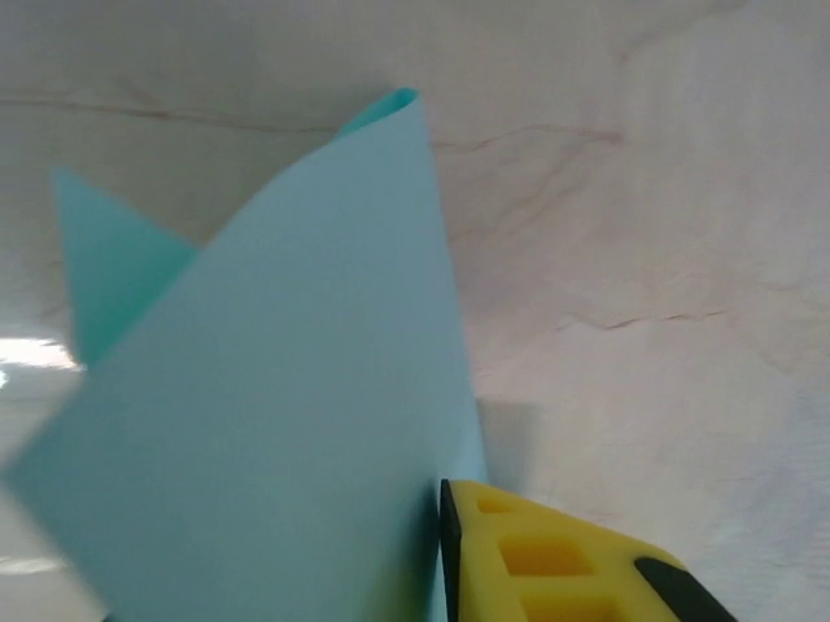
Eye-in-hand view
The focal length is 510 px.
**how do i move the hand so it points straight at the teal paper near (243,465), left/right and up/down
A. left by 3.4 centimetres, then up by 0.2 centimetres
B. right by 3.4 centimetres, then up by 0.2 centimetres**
A.

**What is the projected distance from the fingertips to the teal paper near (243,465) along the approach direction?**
0.8 centimetres

